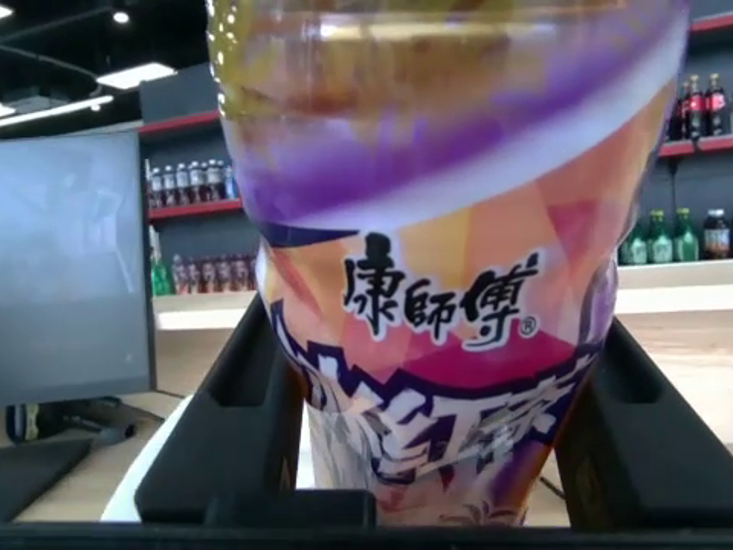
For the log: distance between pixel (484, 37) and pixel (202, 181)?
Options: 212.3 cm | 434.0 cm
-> 212.3 cm
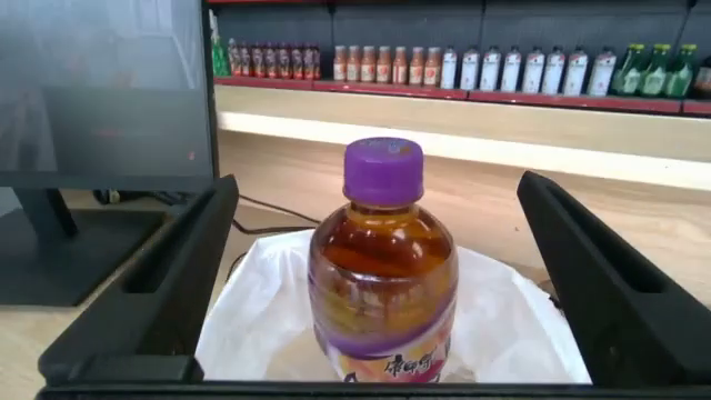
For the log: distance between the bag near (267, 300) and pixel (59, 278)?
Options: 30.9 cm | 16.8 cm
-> 30.9 cm
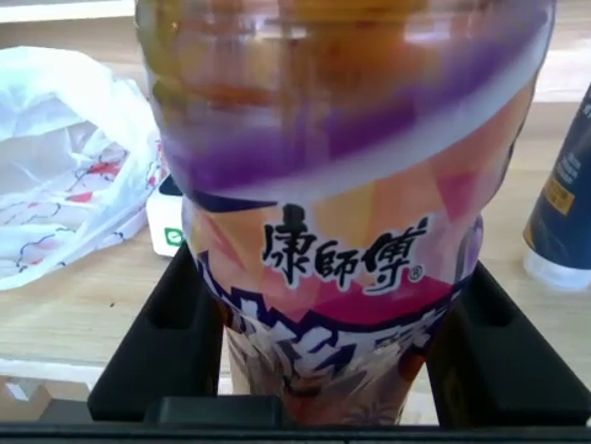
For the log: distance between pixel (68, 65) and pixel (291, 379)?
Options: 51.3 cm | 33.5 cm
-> 51.3 cm
